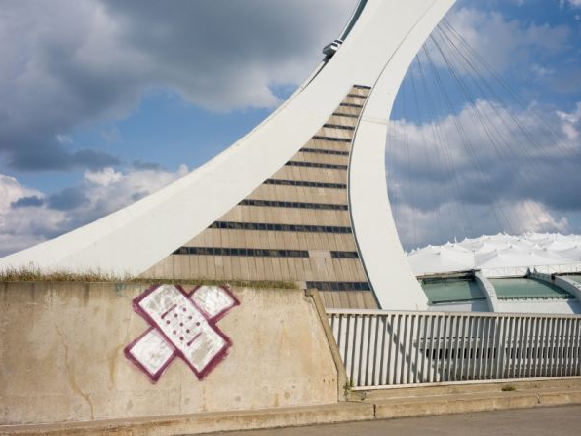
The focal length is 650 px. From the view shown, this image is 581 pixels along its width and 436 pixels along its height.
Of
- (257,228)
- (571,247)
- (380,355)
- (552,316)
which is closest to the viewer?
(380,355)

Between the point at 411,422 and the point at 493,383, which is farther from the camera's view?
the point at 493,383

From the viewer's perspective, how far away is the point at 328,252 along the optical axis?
134 ft

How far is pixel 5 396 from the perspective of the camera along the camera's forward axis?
7471mm

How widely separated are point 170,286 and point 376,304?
32.2 m

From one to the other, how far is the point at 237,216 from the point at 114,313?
108 ft

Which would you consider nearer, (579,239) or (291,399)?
(291,399)

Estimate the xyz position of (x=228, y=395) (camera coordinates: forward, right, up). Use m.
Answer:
(8.44, -0.80, -2.30)

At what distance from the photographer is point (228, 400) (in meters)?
8.42

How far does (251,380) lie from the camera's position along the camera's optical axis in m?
8.60

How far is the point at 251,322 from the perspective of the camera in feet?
28.8

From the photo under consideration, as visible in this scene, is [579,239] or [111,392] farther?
[579,239]

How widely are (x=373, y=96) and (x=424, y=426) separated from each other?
43374 mm

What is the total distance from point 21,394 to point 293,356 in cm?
342

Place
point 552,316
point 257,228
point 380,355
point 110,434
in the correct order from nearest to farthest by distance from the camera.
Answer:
point 110,434 < point 380,355 < point 552,316 < point 257,228

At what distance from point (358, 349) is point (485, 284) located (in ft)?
110

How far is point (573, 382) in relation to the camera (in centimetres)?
1281

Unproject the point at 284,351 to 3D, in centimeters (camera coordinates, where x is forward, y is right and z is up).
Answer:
(890, -9, -183)

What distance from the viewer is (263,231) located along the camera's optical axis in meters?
40.3

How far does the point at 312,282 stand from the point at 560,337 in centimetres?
2600

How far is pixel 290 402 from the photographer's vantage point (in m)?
8.85

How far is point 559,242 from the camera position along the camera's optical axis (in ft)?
234

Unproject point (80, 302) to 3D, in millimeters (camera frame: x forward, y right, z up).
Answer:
(7848, -2503, -1012)
